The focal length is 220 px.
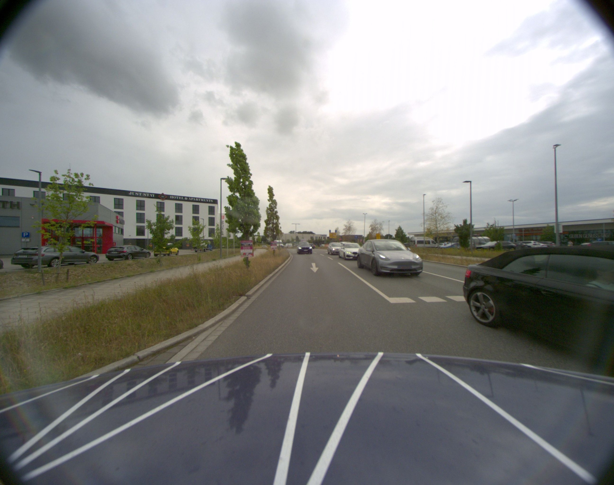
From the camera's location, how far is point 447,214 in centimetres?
2699

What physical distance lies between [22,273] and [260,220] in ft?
46.4

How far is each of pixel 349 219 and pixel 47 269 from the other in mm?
55982

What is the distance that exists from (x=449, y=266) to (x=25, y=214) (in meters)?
43.0

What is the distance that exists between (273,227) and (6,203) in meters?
29.8

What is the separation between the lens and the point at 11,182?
42.8 metres

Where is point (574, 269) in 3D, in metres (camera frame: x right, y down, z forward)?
(3.22, 0.30, 2.61)

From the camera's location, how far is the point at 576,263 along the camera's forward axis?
2675mm

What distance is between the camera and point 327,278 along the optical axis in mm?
9710

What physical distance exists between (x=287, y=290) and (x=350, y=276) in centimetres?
372

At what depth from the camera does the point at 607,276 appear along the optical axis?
2331 mm

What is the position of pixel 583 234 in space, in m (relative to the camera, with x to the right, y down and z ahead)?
(64.36, -2.34, 50.41)

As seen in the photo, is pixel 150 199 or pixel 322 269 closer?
pixel 322 269

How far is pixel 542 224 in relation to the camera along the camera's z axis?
53.7 metres

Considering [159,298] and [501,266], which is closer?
[501,266]

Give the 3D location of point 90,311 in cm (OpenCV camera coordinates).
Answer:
(-445, 136, 441)

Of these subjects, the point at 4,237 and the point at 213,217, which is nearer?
the point at 4,237

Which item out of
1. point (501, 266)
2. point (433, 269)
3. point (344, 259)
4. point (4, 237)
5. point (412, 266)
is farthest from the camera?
point (4, 237)

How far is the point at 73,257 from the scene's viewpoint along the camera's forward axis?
15396mm

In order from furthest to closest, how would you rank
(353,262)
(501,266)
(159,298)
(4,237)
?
1. (4,237)
2. (353,262)
3. (159,298)
4. (501,266)

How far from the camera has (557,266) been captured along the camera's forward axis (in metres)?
2.78

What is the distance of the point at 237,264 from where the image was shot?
12360 millimetres

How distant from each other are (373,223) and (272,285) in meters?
41.1
